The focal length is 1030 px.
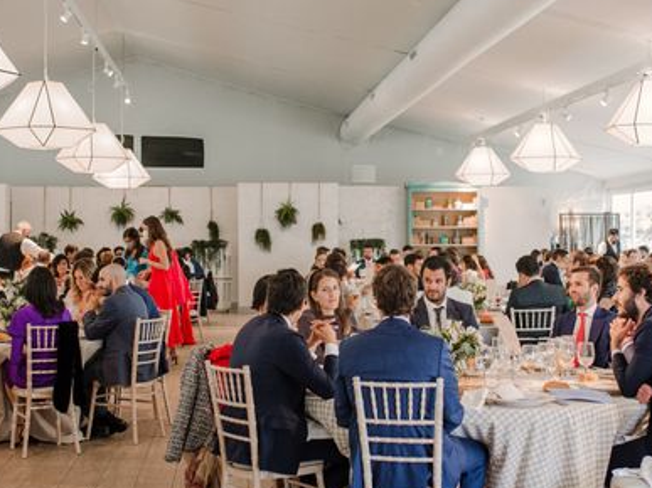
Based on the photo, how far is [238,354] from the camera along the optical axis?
4.73 m

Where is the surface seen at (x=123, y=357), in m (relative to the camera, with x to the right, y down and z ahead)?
(-1.43, 0.80, 7.26)

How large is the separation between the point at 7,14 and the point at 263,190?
6.58 meters

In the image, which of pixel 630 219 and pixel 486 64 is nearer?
pixel 486 64

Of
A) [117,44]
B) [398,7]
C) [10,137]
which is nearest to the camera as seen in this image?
[10,137]

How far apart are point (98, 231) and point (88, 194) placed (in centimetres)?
71

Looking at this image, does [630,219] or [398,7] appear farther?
[630,219]

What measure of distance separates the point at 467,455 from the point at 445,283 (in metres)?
2.57

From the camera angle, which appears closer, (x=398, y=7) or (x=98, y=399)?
(x=98, y=399)

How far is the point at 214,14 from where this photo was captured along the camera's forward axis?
13.5 m

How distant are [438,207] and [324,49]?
647 cm

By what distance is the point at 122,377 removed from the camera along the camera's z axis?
723 centimetres

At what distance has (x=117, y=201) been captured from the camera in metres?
18.9

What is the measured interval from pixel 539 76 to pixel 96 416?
7346 millimetres

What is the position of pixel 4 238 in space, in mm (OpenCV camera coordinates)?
(-4008, -73, 12702)

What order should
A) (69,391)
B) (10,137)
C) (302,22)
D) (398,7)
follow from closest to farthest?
(69,391) < (10,137) < (398,7) < (302,22)

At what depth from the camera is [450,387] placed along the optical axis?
4.16m

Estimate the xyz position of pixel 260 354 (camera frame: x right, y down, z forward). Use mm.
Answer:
(-295, 493, 4607)

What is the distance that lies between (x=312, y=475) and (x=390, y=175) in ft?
50.4

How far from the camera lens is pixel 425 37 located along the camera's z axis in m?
11.1

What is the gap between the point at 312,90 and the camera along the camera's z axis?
57.9 feet

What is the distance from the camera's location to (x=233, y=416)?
4.71 meters

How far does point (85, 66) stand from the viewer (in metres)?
18.9
